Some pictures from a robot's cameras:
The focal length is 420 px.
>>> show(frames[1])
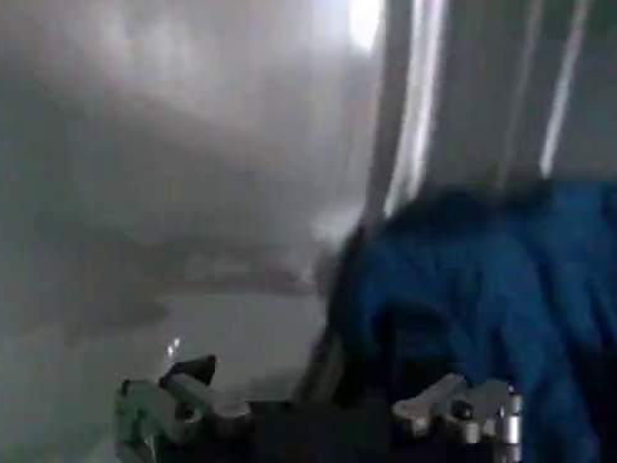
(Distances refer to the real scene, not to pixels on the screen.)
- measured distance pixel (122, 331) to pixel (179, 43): 0.128 meters
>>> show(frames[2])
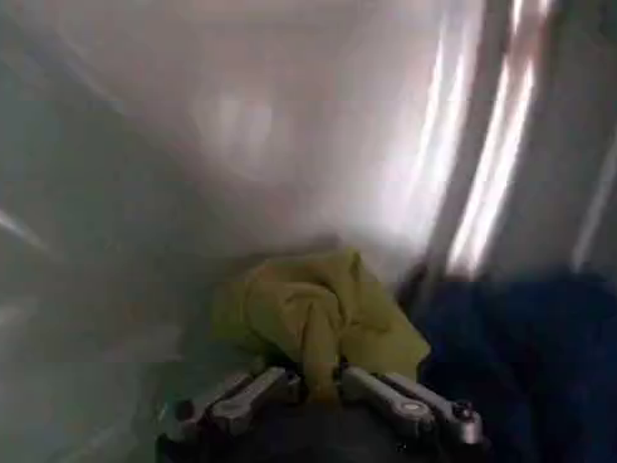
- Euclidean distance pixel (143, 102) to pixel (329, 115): 0.080 meters
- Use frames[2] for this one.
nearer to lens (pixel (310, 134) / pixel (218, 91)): pixel (218, 91)
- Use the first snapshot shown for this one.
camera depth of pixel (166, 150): 0.178 meters
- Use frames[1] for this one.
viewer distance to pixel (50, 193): 0.150 meters
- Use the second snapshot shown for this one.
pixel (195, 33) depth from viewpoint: 0.152 meters
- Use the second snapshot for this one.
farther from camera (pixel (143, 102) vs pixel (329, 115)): pixel (329, 115)
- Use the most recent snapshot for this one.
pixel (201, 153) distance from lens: 0.168 meters
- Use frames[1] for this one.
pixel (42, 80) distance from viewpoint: 0.139 meters
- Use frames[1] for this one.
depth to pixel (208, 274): 0.210 meters
